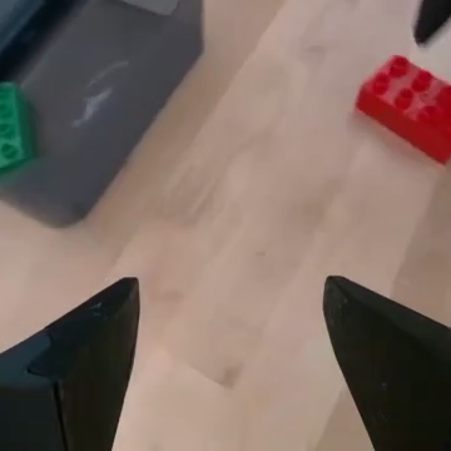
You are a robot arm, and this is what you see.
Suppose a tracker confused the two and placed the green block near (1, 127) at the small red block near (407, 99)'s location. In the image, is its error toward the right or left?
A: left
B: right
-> B
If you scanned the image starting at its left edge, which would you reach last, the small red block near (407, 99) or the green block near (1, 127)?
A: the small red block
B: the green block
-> A
